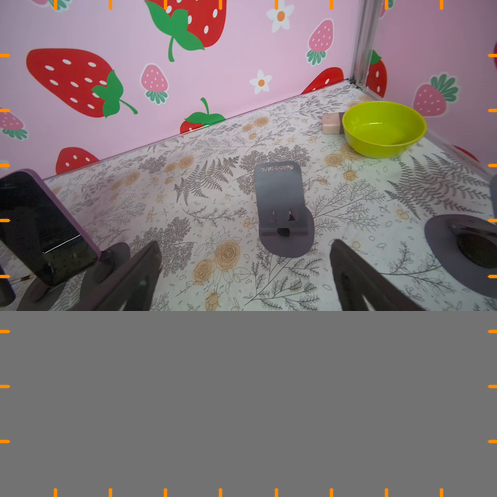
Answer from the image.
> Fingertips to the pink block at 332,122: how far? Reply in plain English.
roughly 13.1in
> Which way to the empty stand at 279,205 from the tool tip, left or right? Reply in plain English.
For the empty stand at 279,205, it's right.
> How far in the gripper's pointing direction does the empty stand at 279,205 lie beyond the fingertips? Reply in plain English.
I'd say 4.1in.
